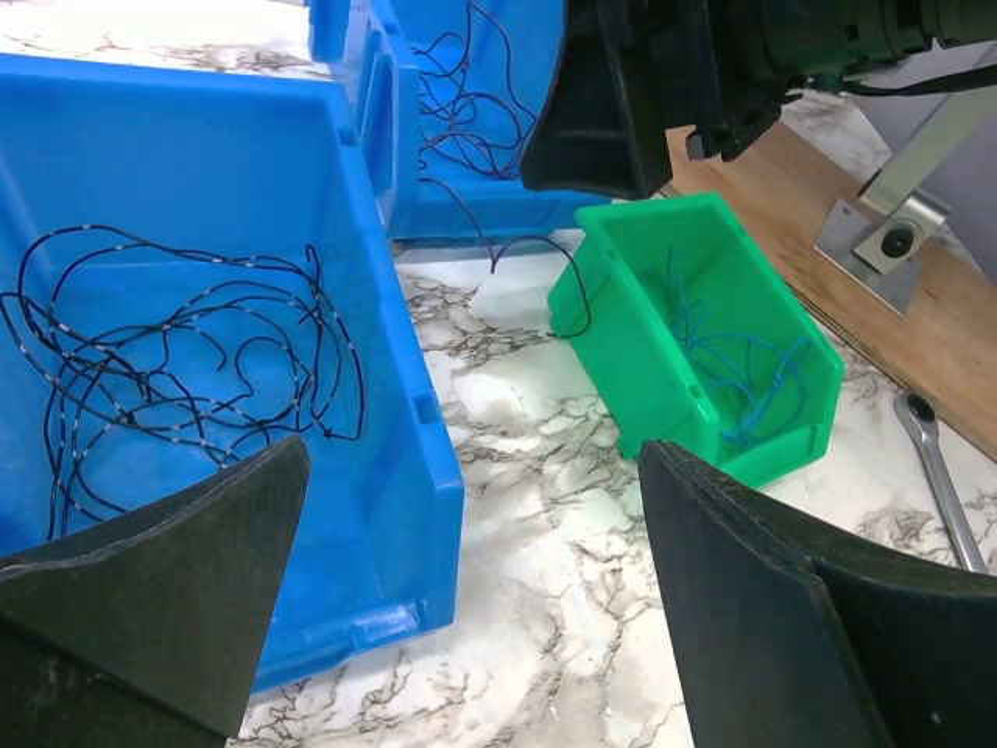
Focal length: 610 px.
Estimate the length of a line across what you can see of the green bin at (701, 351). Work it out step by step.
Actual size ~ 13.2 cm
Edges: (599, 389), (786, 286)
Apparent size = sqrt((786 - 599)**2 + (389 - 286)**2) = 213 px
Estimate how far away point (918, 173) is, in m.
0.481
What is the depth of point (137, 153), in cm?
26.7
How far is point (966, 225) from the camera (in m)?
0.674
